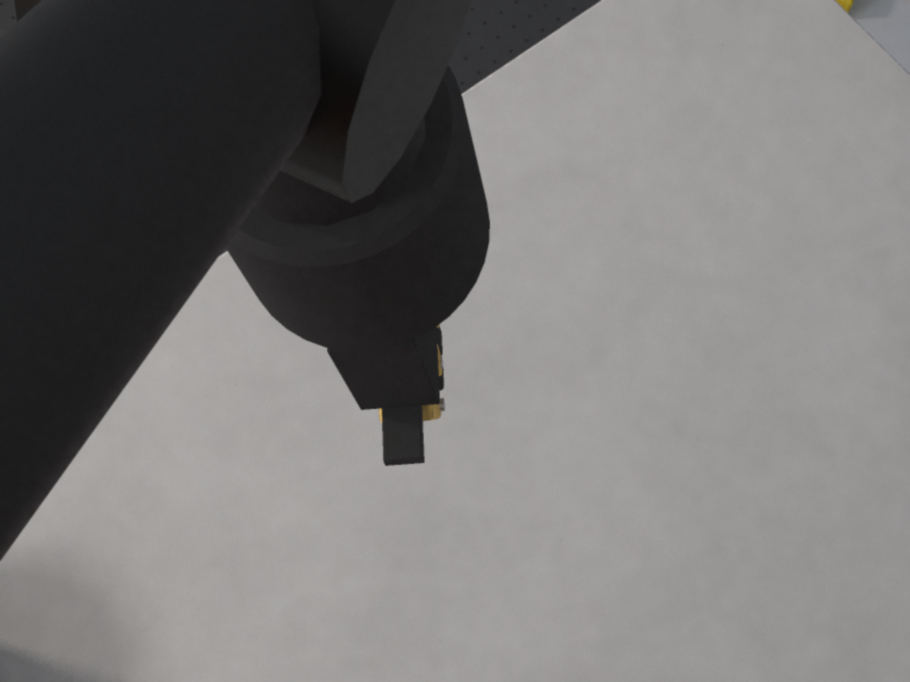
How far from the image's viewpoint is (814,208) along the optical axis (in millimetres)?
854

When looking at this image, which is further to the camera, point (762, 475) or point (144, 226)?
point (762, 475)

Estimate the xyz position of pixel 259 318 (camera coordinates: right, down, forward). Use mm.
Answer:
(-94, -11, 819)

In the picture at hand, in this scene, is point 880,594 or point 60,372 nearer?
point 60,372

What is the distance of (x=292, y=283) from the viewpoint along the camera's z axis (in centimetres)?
42.4

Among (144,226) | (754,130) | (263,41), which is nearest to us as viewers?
(144,226)

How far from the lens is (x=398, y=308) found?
446 millimetres

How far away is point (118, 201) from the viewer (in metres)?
0.25

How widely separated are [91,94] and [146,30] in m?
0.02

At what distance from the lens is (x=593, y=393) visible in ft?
2.66

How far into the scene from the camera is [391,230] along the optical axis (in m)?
0.41

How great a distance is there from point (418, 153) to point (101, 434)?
0.42 meters

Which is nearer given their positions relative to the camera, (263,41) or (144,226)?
(144,226)

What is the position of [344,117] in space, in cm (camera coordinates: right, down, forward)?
(-2.1, -4.2, 32.2)

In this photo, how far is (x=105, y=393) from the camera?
0.25 m

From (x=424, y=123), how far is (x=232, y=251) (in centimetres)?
5.9

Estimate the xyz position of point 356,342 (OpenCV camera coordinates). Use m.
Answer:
(-0.027, 0.000, 0.464)

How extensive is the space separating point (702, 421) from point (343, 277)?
419 mm

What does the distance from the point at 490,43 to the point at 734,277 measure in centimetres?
110.5

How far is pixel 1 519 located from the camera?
22.1 centimetres

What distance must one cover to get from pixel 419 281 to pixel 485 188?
1.374ft

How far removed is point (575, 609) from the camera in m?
0.77

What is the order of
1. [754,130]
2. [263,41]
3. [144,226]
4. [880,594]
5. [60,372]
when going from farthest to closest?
[754,130]
[880,594]
[263,41]
[144,226]
[60,372]
